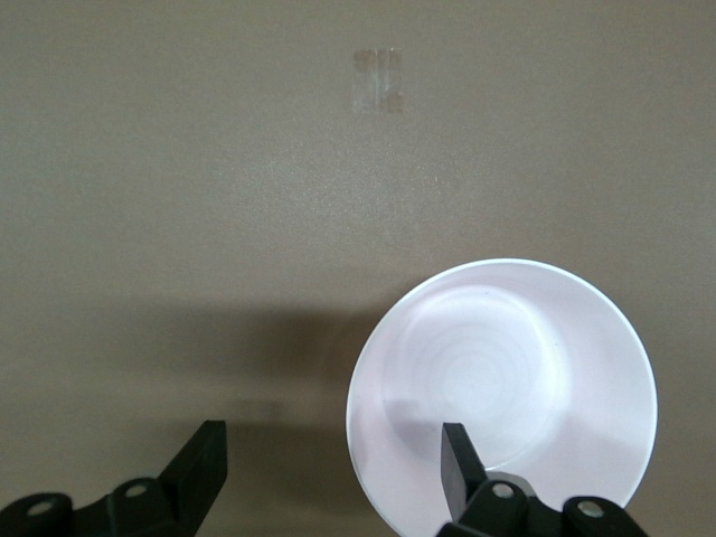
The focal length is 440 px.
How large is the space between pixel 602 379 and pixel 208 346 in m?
0.173

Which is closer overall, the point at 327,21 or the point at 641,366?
the point at 641,366

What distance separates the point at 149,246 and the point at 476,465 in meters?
0.161

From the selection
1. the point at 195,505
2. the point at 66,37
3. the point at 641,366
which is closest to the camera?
the point at 195,505

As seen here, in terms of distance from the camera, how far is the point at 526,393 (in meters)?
0.201

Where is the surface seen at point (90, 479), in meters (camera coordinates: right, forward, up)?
(-0.126, 0.199, -0.095)

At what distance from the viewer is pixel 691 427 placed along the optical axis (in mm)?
211

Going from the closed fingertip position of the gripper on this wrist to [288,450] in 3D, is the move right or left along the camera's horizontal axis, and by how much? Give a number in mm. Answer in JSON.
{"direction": "left", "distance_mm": 24}

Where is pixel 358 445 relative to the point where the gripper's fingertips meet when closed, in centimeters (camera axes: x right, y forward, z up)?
(0.9, 0.8, -0.6)

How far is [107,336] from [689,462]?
11.20 inches

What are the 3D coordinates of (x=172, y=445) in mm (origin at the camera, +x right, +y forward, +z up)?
(-87, 200, -80)

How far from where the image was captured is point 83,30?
0.187 m

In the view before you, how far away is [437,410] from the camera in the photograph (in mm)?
200

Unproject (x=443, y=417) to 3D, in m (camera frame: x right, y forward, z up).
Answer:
(0.038, 0.200, -0.067)

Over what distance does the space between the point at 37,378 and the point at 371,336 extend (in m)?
0.154

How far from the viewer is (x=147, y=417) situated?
19.8 cm

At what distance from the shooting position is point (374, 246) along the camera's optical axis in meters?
0.199

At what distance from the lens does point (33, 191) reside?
0.624 feet

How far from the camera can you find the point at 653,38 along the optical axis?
0.651ft

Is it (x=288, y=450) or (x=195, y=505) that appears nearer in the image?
(x=195, y=505)

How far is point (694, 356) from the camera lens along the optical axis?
0.209 metres

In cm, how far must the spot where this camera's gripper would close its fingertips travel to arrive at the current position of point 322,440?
4.2

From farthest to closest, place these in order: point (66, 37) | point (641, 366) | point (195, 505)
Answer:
point (66, 37) → point (641, 366) → point (195, 505)

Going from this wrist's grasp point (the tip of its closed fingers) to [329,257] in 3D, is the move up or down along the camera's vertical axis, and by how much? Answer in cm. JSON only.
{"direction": "up", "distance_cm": 6.9}

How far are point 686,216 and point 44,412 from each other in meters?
0.313

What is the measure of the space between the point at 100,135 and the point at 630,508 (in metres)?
0.305
